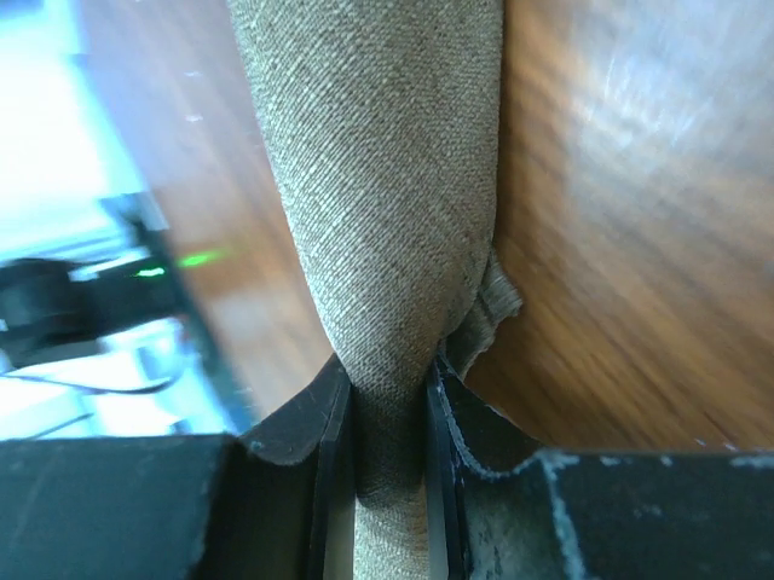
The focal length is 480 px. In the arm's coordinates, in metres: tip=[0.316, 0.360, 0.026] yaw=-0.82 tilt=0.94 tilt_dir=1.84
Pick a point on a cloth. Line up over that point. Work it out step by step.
Cloth: pixel (377, 93)
Spot straight below the gripper: (428, 337)
Offset right in the image ≈ 0.013 m (measured parallel to the ground, though from here the point appears left of the landing spot)
Offset up in the image ≈ 0.077 m
Image right, in the arm's axes = (cos(yaw), sin(yaw)) = (cos(-0.82), sin(-0.82)) = (0.682, -0.731)
Image up, in the arm's axes = (-sin(yaw), cos(yaw)) = (0.731, 0.682)
Move = offset right × image right + offset up × image up = 0.013 × (0.682, -0.731) + 0.077 × (0.731, 0.682) = (0.065, 0.043) m
New position = tip + move = (0.316, 0.360) + (0.065, 0.043) = (0.381, 0.403) m
Distance to move = √(0.065² + 0.043²) = 0.078 m
Lined up before the move (within 0.02 m)? 0.078 ≥ 0.02, so no
